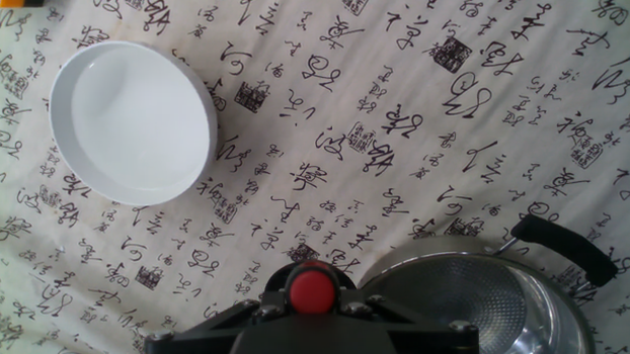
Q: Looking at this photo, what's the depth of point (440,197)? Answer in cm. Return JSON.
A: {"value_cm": 54.8}
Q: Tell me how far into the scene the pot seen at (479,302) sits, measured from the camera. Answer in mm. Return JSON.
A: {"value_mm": 591}
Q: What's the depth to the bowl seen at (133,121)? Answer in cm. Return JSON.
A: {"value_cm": 55.1}
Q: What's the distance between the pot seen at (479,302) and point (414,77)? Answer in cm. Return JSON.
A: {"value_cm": 30.3}
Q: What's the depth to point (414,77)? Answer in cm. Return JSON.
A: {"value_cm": 50.8}
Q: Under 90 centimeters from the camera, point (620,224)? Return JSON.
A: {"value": true}
